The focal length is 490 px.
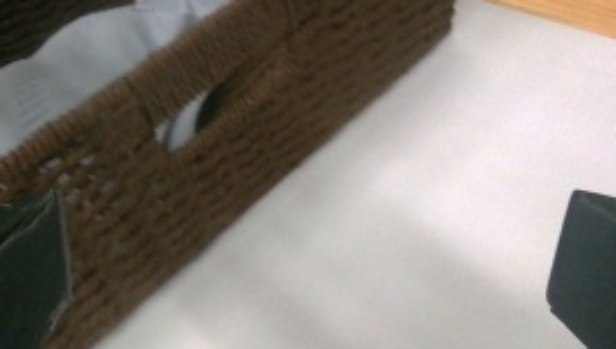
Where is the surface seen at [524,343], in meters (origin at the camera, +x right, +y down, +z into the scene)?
(0.092, 0.073, 0.220)

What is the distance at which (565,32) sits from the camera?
1.119 ft

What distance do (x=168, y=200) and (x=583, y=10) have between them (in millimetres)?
337

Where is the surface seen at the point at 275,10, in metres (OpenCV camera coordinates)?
(-0.015, -0.072, 0.216)

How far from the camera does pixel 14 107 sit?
254mm

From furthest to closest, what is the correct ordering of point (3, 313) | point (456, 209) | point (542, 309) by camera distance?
point (456, 209) → point (542, 309) → point (3, 313)

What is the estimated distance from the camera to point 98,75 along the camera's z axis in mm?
274

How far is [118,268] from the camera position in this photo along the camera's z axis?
0.223 metres

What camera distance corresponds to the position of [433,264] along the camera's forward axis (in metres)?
0.248

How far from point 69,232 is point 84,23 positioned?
0.567 feet

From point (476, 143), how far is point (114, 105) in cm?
20.3

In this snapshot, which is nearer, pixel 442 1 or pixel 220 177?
pixel 220 177

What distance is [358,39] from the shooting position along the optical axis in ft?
0.900

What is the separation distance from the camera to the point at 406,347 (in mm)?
224

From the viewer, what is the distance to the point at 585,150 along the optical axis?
0.918 ft

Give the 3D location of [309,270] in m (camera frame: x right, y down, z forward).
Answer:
(0.000, 0.049, 0.253)

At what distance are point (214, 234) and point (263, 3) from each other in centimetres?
12.3

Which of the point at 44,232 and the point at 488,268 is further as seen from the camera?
the point at 488,268

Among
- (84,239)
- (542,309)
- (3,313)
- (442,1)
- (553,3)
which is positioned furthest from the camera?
(553,3)

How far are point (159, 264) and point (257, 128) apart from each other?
0.085m

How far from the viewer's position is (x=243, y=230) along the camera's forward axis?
0.274m

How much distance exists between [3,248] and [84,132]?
0.401ft
